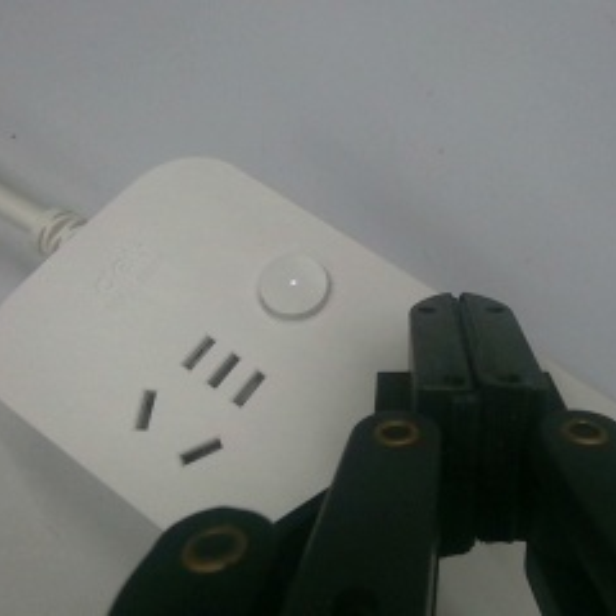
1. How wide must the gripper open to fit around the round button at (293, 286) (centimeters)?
1.5 centimeters
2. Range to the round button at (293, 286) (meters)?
0.114 meters
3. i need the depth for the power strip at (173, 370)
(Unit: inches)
4.2 inches
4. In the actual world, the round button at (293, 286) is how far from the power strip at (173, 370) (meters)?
0.028 meters
